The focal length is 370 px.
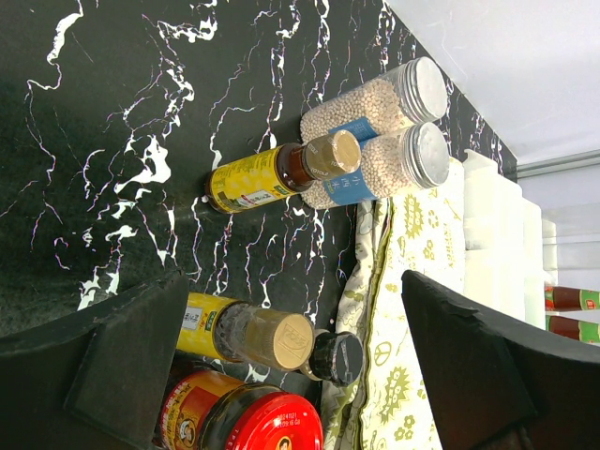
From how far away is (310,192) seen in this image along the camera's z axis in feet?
1.297

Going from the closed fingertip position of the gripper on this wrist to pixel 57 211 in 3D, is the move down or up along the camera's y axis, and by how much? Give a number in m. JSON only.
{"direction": "up", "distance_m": 0.031}

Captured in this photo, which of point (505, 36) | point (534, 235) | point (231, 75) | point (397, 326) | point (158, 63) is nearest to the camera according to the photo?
point (158, 63)

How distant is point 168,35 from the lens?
320 millimetres

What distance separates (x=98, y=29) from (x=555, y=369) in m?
0.347

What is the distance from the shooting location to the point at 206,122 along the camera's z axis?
13.30 inches

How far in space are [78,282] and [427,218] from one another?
443 millimetres

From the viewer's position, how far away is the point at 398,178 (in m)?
0.323

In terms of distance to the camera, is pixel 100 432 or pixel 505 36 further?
pixel 505 36

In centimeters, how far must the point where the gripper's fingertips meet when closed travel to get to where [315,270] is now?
26.6

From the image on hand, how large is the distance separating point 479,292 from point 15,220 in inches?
23.11

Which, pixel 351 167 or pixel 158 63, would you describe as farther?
pixel 158 63

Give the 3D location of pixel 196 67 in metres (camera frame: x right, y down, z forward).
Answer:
(-0.097, -0.149, 0.336)

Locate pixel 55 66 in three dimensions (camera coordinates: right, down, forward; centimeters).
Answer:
(-17.6, -11.6, 25.9)

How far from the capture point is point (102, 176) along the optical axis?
0.273 m

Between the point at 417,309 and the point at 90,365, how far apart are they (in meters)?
0.102

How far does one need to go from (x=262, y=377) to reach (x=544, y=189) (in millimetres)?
924

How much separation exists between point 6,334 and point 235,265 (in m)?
0.173

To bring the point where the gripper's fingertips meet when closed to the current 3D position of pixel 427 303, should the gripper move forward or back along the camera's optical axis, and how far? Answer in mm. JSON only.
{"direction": "back", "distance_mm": 28}

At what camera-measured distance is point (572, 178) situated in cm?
90.1

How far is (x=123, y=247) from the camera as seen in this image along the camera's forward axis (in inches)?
10.95

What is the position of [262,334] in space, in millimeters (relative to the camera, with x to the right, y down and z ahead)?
(-19, 54, 186)

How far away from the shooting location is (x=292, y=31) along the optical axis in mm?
429

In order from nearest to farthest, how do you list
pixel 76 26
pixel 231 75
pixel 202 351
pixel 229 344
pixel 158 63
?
1. pixel 229 344
2. pixel 202 351
3. pixel 76 26
4. pixel 158 63
5. pixel 231 75

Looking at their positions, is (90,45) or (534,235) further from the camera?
(534,235)

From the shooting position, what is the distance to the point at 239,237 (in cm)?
35.0

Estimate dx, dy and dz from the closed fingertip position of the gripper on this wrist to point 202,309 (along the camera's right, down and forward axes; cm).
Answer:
(-6.1, 3.3, 8.3)
